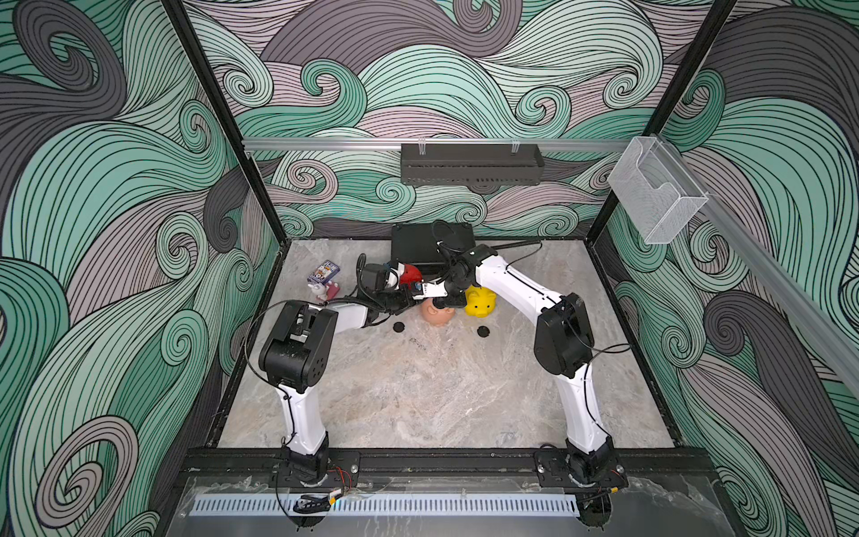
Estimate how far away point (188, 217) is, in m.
0.787
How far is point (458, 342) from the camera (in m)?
0.966
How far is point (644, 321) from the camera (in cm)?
99.8
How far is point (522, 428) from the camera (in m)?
0.810
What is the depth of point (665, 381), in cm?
91.1
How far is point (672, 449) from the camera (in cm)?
78.2
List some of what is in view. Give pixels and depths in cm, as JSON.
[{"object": "clear plastic holder", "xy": [645, 182], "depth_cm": 84.1}, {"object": "card box", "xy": [323, 274], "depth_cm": 110.5}]
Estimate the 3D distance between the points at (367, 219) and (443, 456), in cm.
82.7
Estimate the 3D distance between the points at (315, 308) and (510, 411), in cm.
57.4
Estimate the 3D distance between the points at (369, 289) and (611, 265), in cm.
88.4
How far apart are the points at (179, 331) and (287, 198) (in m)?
0.567
